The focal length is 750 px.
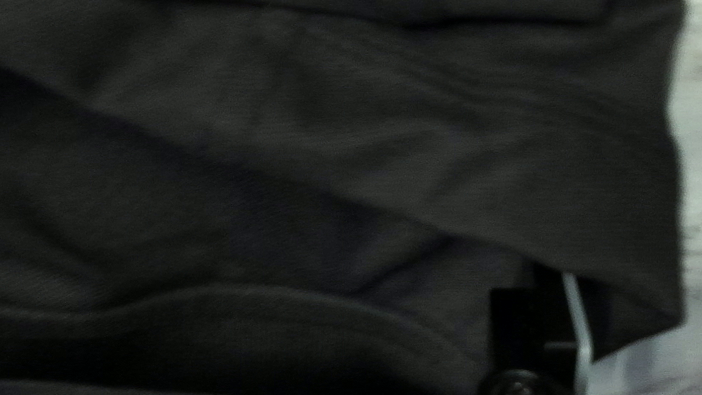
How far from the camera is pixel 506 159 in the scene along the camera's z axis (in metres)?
0.131

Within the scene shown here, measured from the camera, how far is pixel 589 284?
0.134 metres

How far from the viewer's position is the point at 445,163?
13.3cm

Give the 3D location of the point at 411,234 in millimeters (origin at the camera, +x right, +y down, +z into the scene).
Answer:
(13, 8, 160)

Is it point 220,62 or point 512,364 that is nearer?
point 512,364

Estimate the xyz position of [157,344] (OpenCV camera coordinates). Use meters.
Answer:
(-0.042, 0.033, 0.171)

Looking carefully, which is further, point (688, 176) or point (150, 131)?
point (688, 176)

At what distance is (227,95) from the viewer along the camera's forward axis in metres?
0.132

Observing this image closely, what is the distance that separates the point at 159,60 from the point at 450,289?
7.5 centimetres

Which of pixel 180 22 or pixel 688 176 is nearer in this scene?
pixel 180 22

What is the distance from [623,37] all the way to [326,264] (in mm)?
78

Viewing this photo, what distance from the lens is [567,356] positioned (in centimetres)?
10.6

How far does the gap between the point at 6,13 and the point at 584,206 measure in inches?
3.86

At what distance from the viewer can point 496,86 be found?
5.34 inches

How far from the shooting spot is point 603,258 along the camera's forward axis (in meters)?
0.127

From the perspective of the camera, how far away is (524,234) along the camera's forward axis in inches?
5.07

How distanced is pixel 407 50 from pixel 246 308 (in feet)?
0.226

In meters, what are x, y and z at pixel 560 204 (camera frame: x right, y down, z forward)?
(0.037, 0.001, 0.129)

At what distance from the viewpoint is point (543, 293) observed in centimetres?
12.0

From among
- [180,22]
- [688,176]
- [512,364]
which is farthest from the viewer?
[688,176]

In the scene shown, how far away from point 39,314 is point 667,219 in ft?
0.427

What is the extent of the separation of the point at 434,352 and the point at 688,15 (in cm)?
9.4

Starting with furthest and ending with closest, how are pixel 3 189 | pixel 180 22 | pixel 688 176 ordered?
pixel 688 176
pixel 3 189
pixel 180 22
